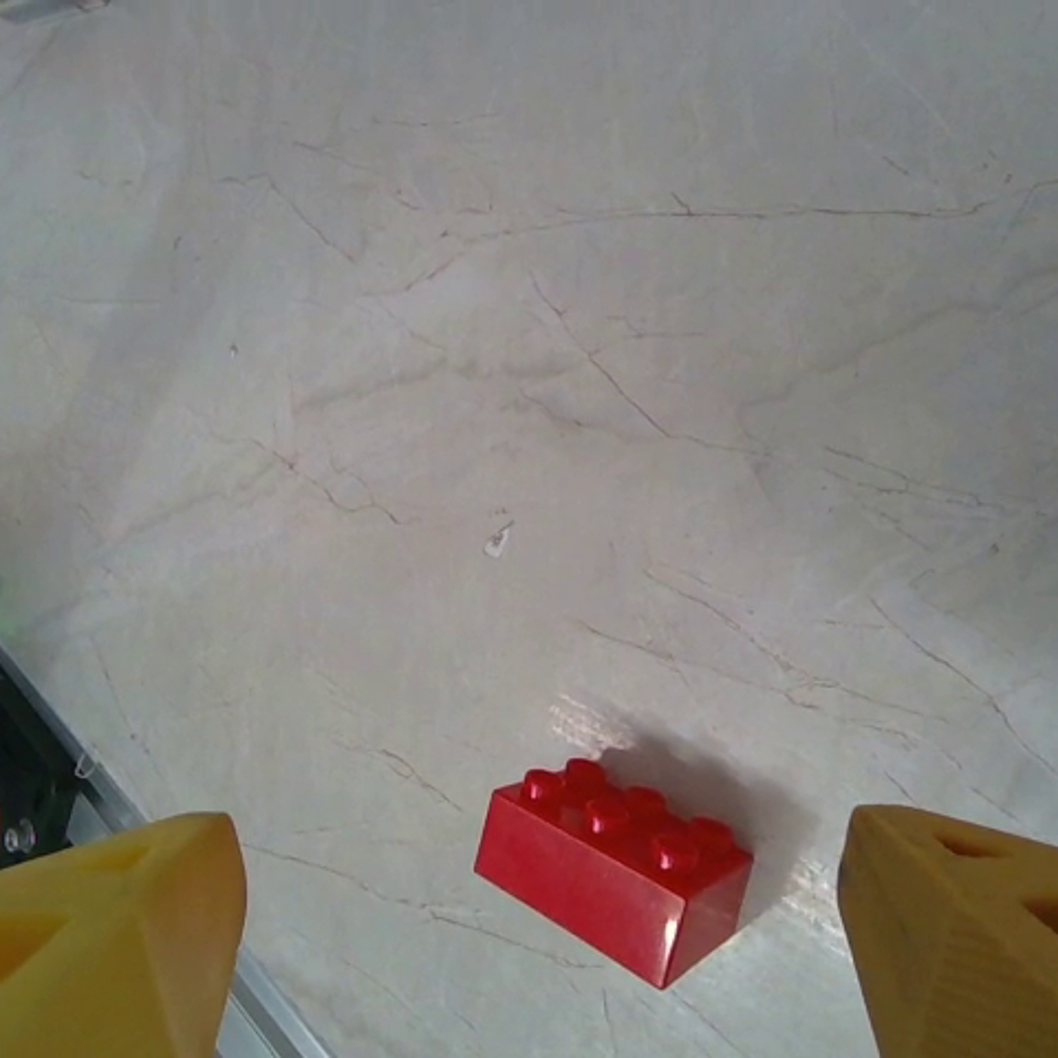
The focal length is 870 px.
Ignore everything else; how wide is the red lego @ x=646, y=882?
Options: 0.034 m | 0.071 m
0.034 m

How long is the red lego @ x=646, y=882, measured along its longest visible side?
Options: 0.036 m | 0.055 m | 0.016 m | 0.024 m
0.055 m

How far from the camera would you say the red lego @ x=646, y=882 is?
Options: 0.055 m | 0.162 m | 0.278 m | 0.094 m
0.162 m

